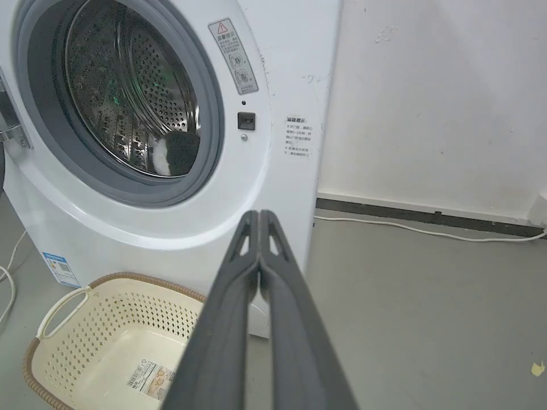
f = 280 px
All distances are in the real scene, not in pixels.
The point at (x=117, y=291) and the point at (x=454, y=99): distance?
0.938 m
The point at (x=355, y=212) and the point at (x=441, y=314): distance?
0.399 m
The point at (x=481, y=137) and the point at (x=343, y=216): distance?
0.437 m
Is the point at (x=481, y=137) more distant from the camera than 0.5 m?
yes
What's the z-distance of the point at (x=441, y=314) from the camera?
0.675 m
